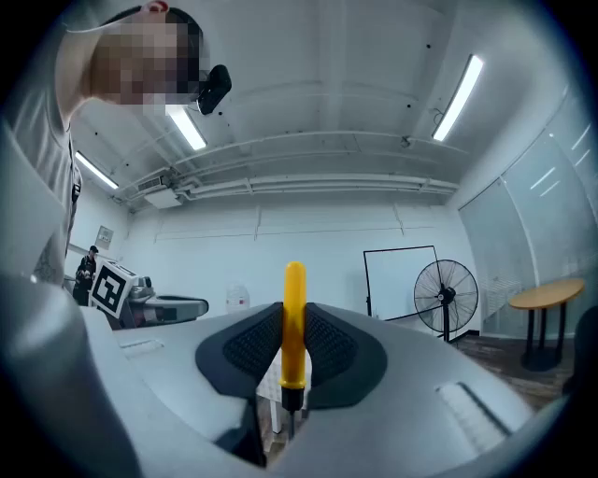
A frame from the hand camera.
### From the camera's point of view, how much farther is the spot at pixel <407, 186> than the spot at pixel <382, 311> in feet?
1.3 ft

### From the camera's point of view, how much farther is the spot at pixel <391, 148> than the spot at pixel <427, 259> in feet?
1.9 ft

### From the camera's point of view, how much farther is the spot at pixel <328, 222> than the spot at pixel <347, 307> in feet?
1.5 ft

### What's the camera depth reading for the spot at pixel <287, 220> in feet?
7.0 ft

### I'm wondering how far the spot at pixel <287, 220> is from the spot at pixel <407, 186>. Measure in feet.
6.3 ft

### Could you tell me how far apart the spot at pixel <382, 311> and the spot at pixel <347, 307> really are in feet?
1.5 ft

